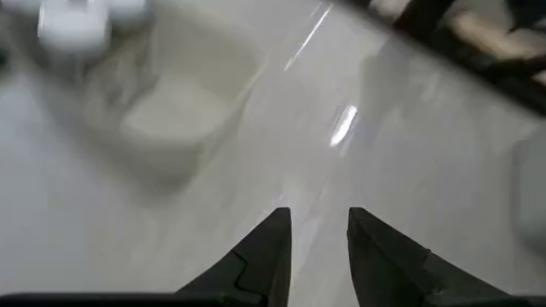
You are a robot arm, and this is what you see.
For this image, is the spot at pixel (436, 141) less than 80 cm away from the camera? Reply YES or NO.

YES

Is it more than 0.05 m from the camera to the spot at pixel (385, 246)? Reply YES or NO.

YES

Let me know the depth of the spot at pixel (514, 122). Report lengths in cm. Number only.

50.5

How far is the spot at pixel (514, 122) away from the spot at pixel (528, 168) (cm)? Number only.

10.1

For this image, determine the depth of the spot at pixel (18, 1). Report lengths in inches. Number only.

10.2

